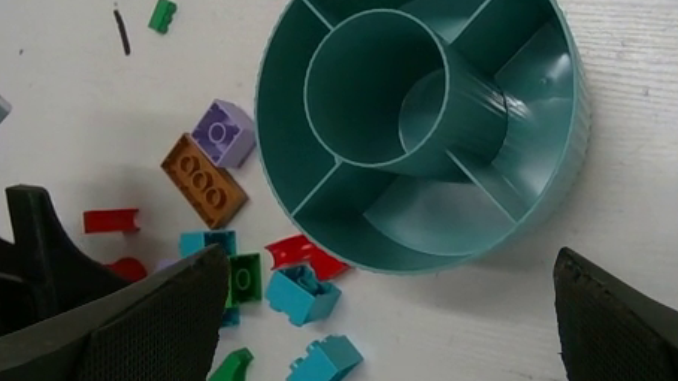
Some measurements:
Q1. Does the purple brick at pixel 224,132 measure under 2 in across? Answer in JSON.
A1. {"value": true}

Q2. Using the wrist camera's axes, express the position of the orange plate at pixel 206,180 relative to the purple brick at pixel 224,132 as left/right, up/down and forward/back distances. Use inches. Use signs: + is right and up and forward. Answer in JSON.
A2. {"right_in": -0.7, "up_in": -1.2, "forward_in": 0.6}

